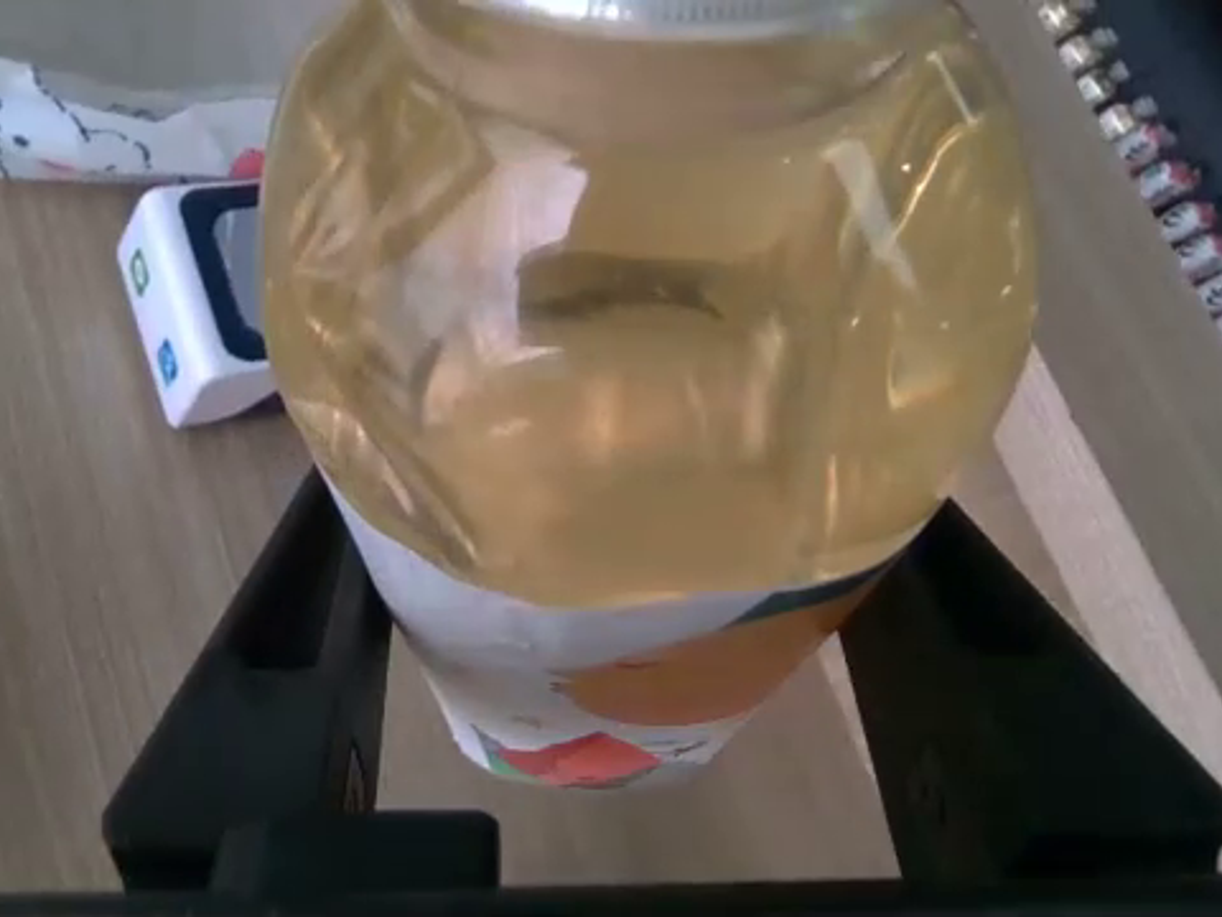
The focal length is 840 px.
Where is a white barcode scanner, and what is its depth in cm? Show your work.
Location: (187, 253)
Opposite edges: (185, 186), (204, 424)
Size in the image = √((204 − 185)² + (424 − 186)²) = 239 px
True size ≈ 10.2 cm
Distance = focal length × true size / size in the image = 840 × 10.2 / 239 = 35.8 cm
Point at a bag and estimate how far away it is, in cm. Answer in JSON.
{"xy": [118, 90], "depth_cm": 41.6}
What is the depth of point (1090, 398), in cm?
25.7
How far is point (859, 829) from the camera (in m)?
0.51
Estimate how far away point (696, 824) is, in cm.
44.5
